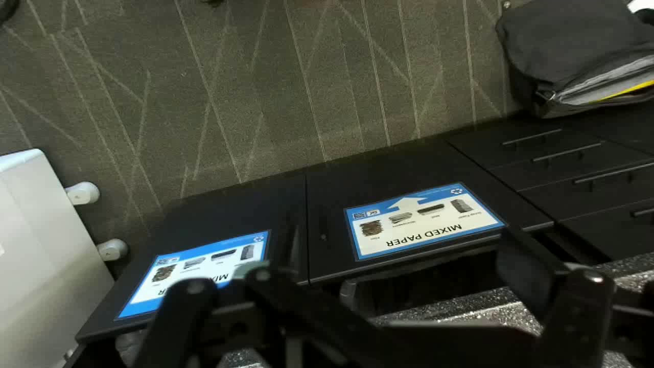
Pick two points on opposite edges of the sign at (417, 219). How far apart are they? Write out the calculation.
Real span ≈ 28.0 cm
Opposite edges: (351, 235), (481, 204)
Span in pixels = √((481 − 351)² + (235 − 204)²) = 134 px
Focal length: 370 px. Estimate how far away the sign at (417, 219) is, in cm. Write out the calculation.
Distance from the camera = focal length × real span ÷ span in pixels = 370 × 28.0 ÷ 134 = 77.3 cm
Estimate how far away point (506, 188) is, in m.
0.816
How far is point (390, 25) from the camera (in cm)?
116.9
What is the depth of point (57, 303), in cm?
110.2
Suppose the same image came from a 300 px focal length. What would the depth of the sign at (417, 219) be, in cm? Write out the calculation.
Distance from the camera = focal length × real span ÷ span in pixels = 300 × 28.0 ÷ 134 = 62.7 cm
